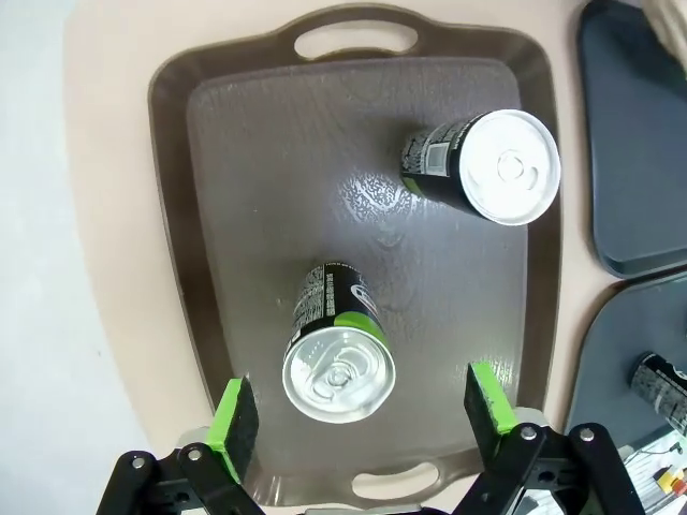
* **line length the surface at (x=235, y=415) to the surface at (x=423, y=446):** 27 centimeters
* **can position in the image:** (x=338, y=369)
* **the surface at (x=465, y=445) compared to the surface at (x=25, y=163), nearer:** the surface at (x=25, y=163)
